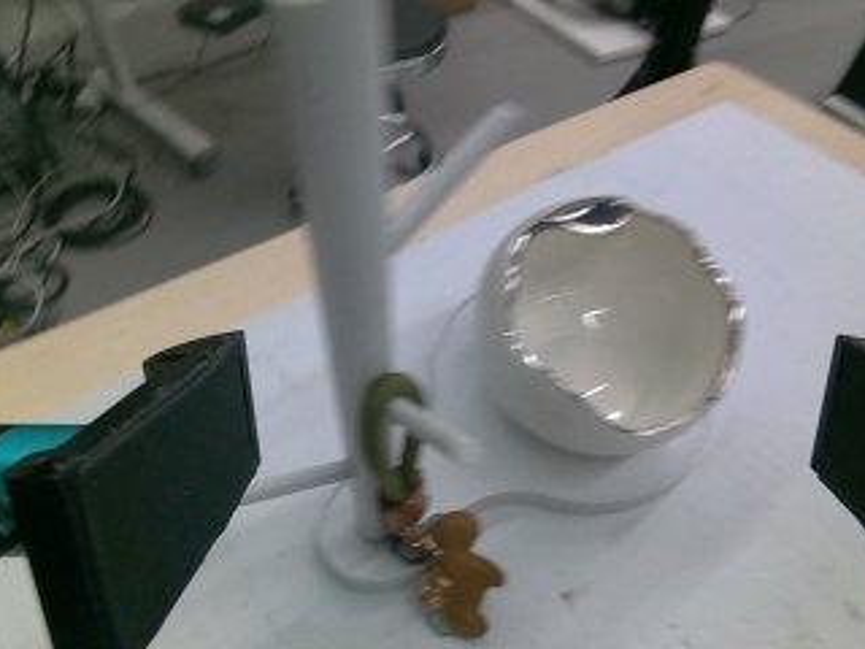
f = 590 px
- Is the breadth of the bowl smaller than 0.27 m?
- yes
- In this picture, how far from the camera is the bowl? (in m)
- around 0.334 m
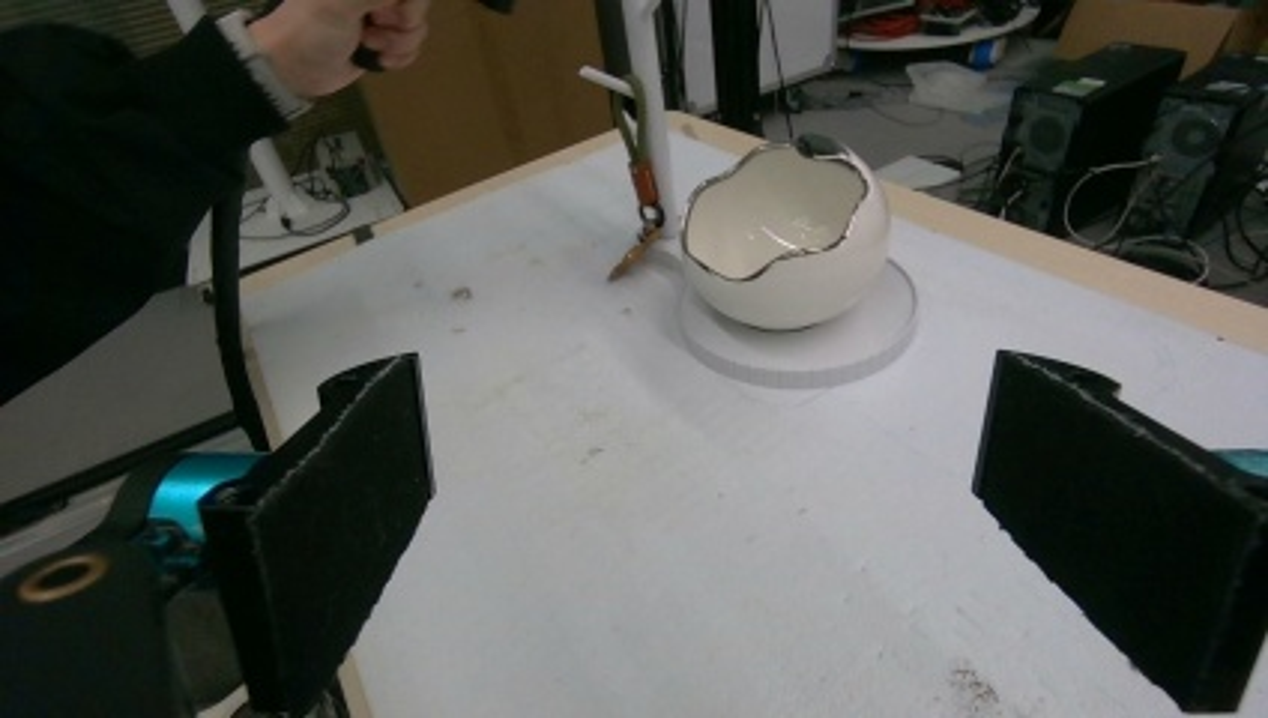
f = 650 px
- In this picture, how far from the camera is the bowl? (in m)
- around 0.459 m
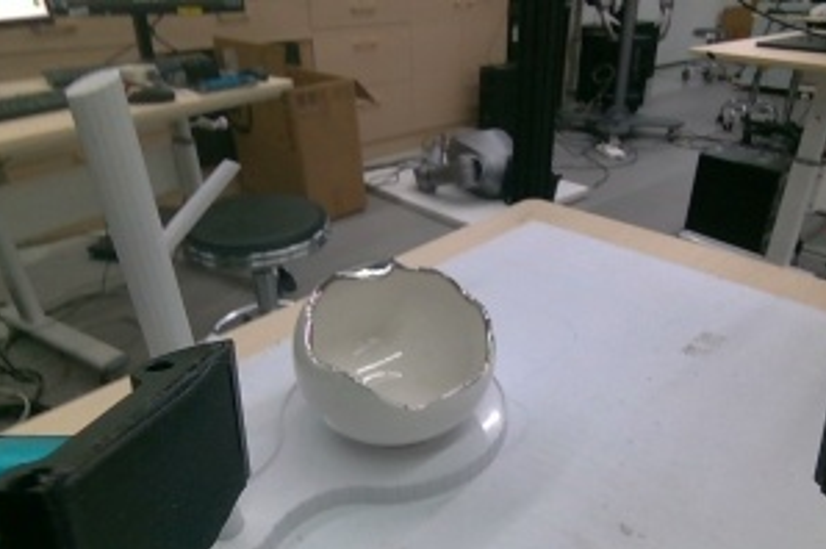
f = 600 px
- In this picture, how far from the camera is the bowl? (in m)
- around 0.448 m
